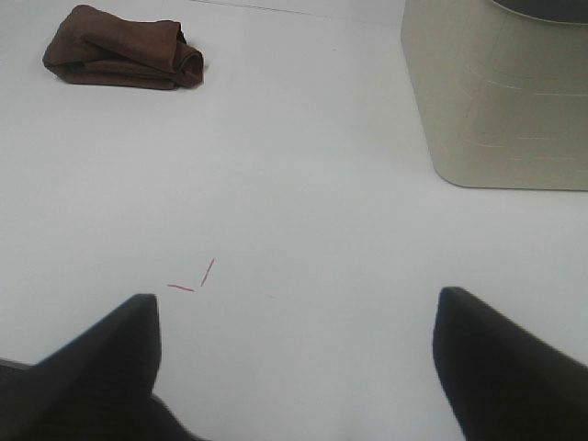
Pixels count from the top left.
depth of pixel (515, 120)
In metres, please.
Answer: 0.379 m
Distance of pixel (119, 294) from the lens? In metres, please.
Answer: 0.384 m
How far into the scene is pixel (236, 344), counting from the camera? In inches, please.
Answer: 14.2 in
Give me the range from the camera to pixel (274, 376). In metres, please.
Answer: 0.346 m
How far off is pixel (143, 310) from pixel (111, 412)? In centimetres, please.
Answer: 2.2 cm
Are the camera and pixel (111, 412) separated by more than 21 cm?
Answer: nope
